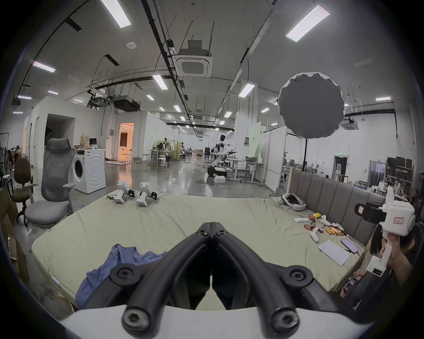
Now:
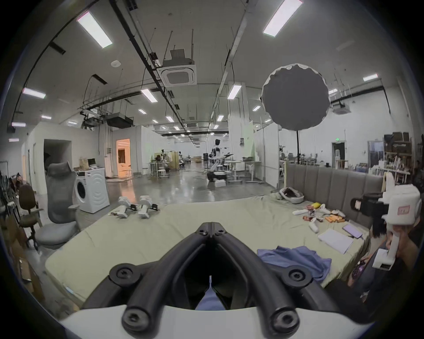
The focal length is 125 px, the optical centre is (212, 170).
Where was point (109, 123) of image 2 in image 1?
[116, 105]
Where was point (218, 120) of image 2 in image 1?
[225, 117]
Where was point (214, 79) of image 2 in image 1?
[228, 74]
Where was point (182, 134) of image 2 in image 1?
[187, 125]
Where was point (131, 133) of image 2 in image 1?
[136, 118]
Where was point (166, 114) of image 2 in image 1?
[174, 103]
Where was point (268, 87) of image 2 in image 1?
[287, 90]
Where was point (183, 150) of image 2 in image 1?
[186, 141]
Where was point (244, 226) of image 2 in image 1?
[246, 227]
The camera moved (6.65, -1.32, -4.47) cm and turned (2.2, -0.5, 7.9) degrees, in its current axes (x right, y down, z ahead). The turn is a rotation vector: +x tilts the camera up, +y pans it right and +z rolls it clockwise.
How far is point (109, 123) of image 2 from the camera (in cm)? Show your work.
In image 1: (116, 105)
Lens distortion: too large to triangulate
Estimated depth ≈ 493.4 cm
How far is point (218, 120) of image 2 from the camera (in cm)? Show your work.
In image 1: (225, 117)
Lens distortion: small
Without the rotation = (225, 117) rotated by (-2.2, 0.5, -7.9) degrees = (219, 121)
Disparity in x = 219 − 218 = 1 px, too small to triangulate
Estimated depth ≈ 728.2 cm
